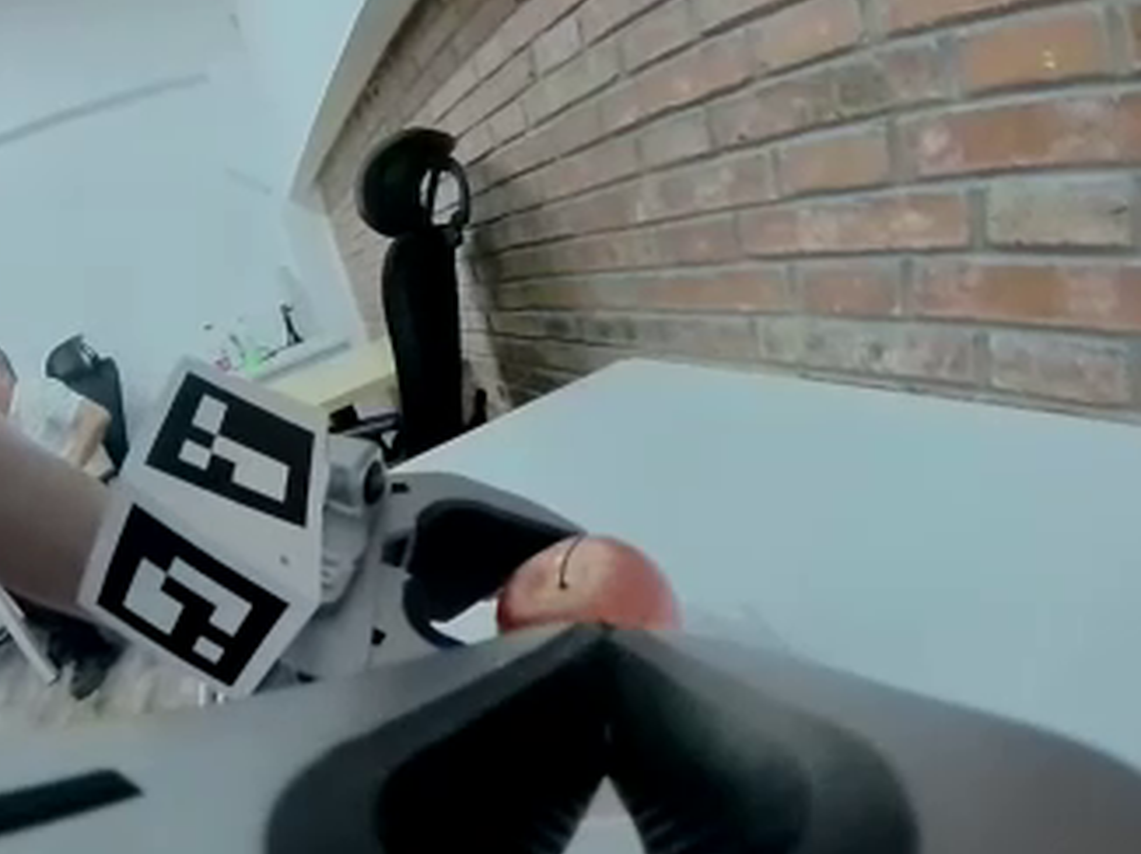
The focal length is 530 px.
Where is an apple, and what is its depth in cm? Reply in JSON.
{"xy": [600, 579], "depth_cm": 19.9}
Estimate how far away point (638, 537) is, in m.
0.368
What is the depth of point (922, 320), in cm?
41.7
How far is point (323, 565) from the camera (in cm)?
15.3
